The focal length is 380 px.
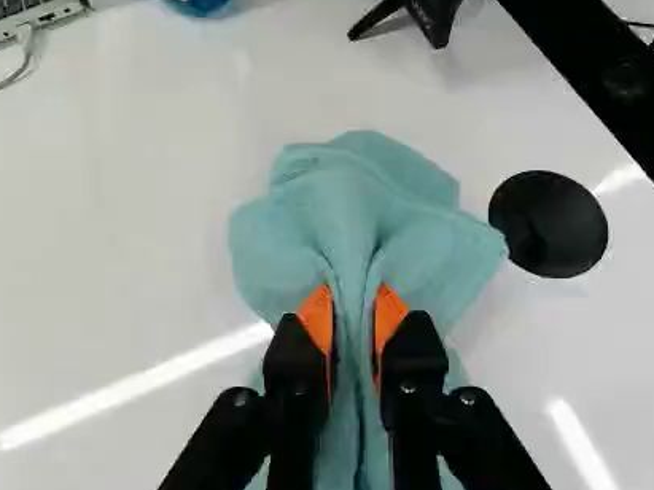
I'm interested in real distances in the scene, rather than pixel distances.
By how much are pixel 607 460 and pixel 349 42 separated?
1.262 feet

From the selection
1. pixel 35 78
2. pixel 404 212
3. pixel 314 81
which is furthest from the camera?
pixel 35 78

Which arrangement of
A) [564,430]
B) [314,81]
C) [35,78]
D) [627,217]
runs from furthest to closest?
[35,78] → [314,81] → [627,217] → [564,430]

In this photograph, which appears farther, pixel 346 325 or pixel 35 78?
pixel 35 78

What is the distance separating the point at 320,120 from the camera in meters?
0.330

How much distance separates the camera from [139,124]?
342mm

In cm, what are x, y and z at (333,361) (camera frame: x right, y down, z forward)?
(0.3, 4.4, 14.4)

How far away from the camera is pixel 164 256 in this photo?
0.973 ft

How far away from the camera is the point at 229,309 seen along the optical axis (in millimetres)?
278

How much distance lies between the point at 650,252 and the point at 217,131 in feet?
1.168

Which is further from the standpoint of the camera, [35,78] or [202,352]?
[35,78]

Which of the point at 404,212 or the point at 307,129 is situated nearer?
the point at 404,212

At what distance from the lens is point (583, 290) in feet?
0.855

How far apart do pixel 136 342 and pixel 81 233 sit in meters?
0.103

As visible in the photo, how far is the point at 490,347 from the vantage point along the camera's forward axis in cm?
25.4

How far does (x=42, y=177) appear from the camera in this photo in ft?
1.080

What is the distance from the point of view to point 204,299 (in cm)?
28.2

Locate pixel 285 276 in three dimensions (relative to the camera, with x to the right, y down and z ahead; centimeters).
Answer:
(-2.0, 1.5, 19.1)

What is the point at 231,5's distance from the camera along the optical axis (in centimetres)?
38.6

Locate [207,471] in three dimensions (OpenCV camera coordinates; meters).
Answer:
(-0.032, 0.060, 0.104)

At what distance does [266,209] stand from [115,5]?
35.5 centimetres

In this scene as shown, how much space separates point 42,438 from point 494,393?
0.296 metres

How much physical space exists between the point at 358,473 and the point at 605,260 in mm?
235
